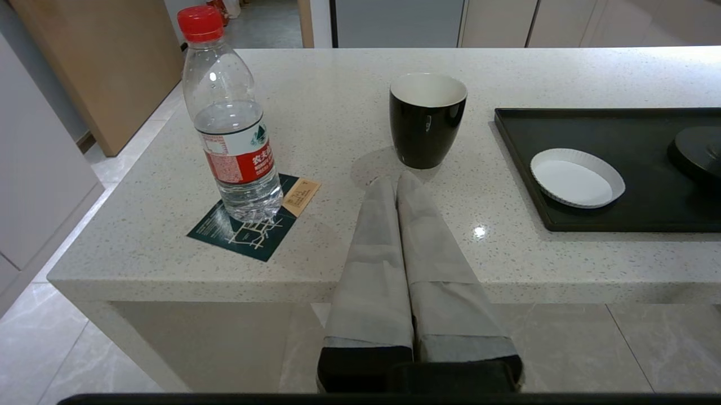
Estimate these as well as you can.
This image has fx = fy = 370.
**How wide must the gripper open to fit around the mug? Reply in plain English.**
The estimated width of the mug is 0.082 meters.

**Depth-wise, which is further back, the bottle or the mug? Reply in plain English.**
Of the bottle and the mug, the one with the larger depth is the mug.

**what depth is the tray at
Reply in plain English.**
The z-distance from the camera to the tray is 0.421 meters.

**What size is the mug along its longest edge? Reply in plain English.**
The length of the mug is about 0.123 meters.

